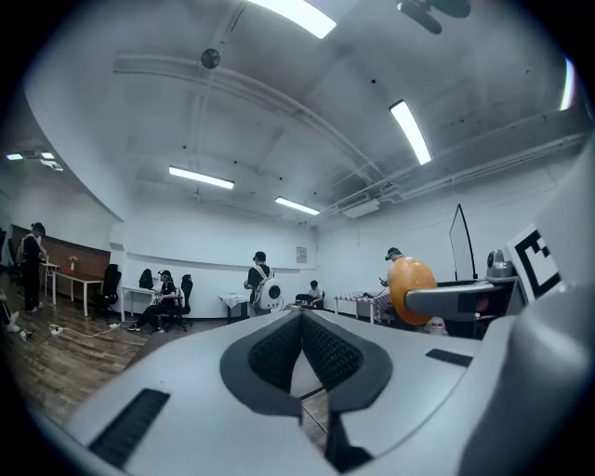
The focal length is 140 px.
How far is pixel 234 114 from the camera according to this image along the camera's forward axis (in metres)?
1.80

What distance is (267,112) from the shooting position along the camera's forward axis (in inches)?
67.67

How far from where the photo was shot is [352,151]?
103.18 inches

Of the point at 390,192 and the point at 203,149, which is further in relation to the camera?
the point at 390,192

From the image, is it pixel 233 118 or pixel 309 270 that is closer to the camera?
pixel 233 118

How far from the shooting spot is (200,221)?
3526 millimetres

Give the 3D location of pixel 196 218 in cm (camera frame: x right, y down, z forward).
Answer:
(-296.2, -56.9, 347.1)

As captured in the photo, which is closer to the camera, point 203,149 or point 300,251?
point 203,149

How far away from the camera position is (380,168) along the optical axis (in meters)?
3.05

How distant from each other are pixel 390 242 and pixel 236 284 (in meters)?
4.54

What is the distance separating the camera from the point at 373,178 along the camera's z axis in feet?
10.66

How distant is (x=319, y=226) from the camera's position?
5.76 m

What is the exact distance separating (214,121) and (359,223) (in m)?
4.53

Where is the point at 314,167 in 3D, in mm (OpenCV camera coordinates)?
(340, -1697, 3137)

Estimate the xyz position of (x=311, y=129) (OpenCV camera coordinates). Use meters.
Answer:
(0.202, -1.930, 2.116)

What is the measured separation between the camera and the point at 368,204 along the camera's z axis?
11.149ft

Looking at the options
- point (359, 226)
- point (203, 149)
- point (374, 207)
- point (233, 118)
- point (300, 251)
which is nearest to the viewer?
point (233, 118)

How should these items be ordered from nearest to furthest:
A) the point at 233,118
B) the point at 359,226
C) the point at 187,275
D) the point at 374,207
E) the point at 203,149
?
the point at 233,118 → the point at 203,149 → the point at 187,275 → the point at 374,207 → the point at 359,226

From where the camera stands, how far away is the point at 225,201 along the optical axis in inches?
150.25

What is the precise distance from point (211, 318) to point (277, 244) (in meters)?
3.07

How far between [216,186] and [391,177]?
4.36m

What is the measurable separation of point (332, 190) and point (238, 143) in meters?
2.74

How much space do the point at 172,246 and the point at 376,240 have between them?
566.4 cm
